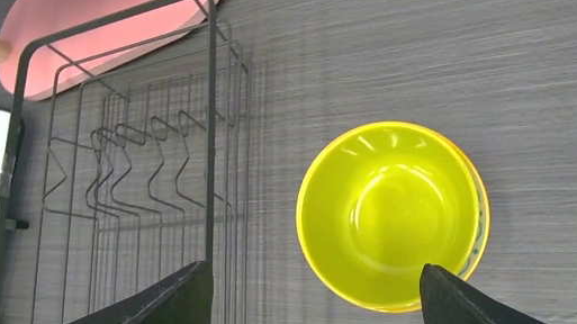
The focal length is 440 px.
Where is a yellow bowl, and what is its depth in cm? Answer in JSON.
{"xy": [394, 198], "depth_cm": 31.2}
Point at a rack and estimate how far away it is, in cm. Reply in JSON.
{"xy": [111, 138], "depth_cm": 55.4}
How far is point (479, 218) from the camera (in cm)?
26.1
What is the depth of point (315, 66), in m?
0.456
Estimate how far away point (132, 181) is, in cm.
53.0
